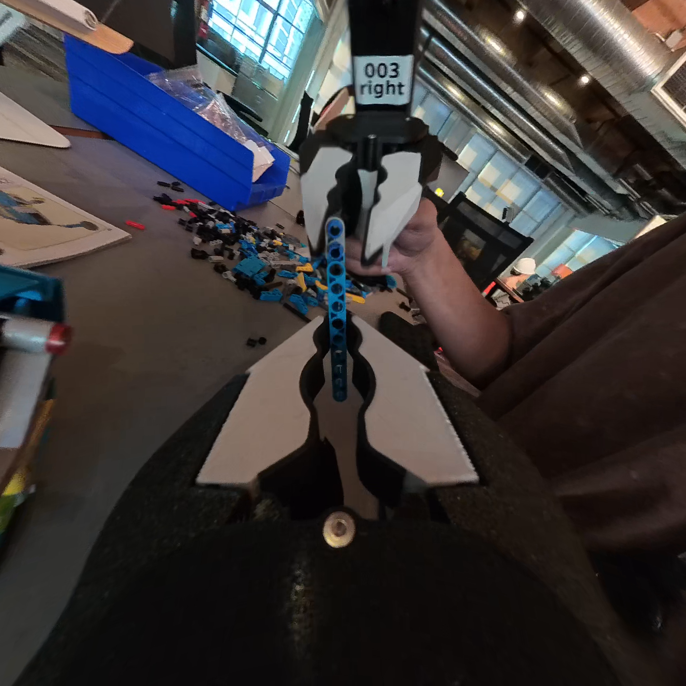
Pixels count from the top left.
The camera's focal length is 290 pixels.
The blue bin seen at <155, 122> is more remote from the camera than the grey table seen at <148, 334> by 7.9 inches.
The point at <142, 28> sits 13.6 inches from the camera.
The range from the camera to the point at <400, 8> is 6.5 inches.
From the blue bin seen at <155, 122> to the grey table seen at <148, 334> it is 15.6 inches.
The extra depth of the point at <443, 25> over the point at <673, 675> is 146.0 inches.
Between the point at <681, 490> and the point at <474, 85>, the one that comes first in depth is the point at <681, 490>.
